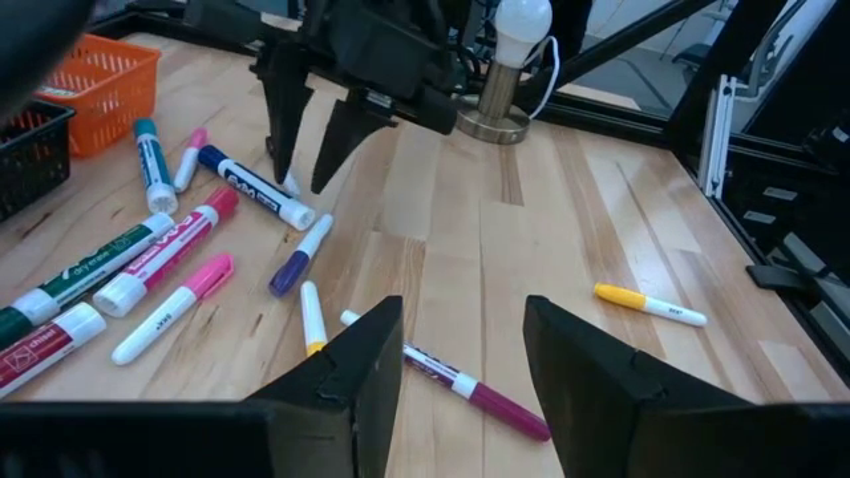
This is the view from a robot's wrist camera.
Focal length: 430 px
If someone at the camera is told to take the leftmost of the two, which do they pick, the purple marker at (287, 274) or the magenta marker at (142, 274)?

the magenta marker

If this photo were printed on thin paper, held up to a light and viewed from the back, on which side would the blue marker at (241, 177) be: right or left?

right

If someone said the magenta marker at (142, 274) is to the right of the purple marker at (287, 274) in this photo, would they be right?

no

